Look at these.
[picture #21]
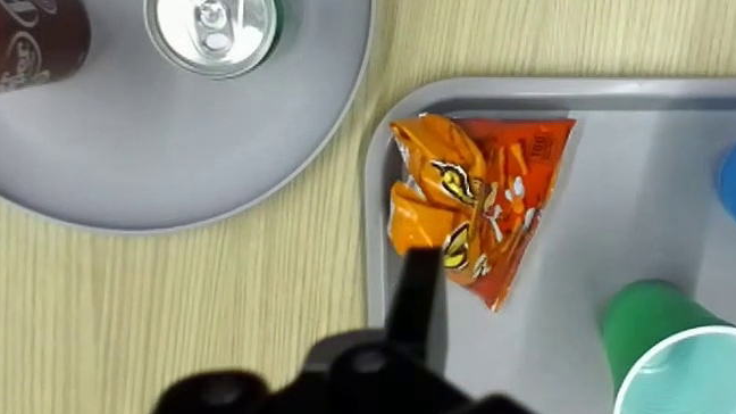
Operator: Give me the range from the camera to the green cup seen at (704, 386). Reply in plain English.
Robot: Close to 0.448 meters.
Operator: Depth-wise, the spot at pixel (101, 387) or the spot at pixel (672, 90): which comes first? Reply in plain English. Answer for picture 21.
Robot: Closer: the spot at pixel (672, 90)
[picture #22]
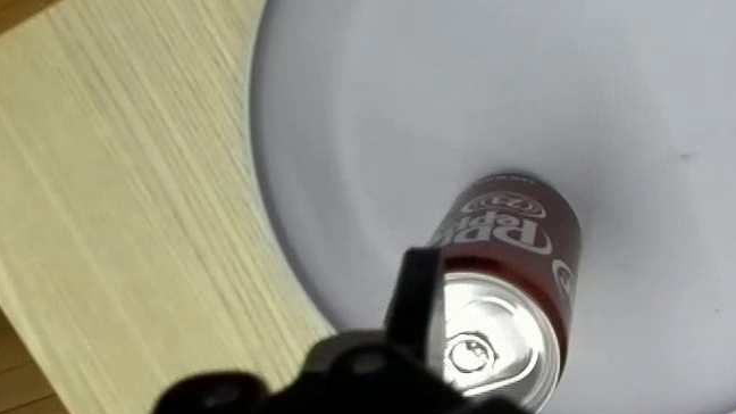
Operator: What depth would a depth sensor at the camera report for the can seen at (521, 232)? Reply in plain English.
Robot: 0.269 meters or so.
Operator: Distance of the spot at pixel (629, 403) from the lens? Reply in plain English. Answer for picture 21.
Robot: Maybe 0.452 meters.
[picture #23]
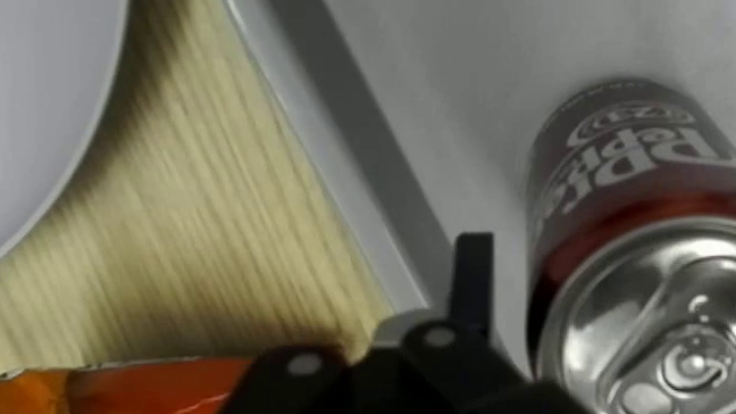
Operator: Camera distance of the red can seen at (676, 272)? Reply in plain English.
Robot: The depth is 0.134 meters.
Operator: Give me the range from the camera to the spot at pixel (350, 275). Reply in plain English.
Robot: Somewhere near 0.261 meters.
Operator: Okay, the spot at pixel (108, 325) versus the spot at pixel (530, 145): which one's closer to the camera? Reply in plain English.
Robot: The spot at pixel (530, 145) is closer to the camera.
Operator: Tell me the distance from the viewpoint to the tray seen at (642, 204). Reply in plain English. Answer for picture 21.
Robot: 0.475 meters from the camera.
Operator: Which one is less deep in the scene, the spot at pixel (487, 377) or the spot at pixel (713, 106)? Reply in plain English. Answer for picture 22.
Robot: Pretty sure it's the spot at pixel (487, 377).
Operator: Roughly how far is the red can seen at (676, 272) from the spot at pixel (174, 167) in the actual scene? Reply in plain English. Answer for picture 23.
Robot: My estimate is 0.166 meters.
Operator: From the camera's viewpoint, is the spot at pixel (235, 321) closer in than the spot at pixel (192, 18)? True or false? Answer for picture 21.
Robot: false
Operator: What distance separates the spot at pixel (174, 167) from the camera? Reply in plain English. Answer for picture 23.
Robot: Approximately 0.259 meters.
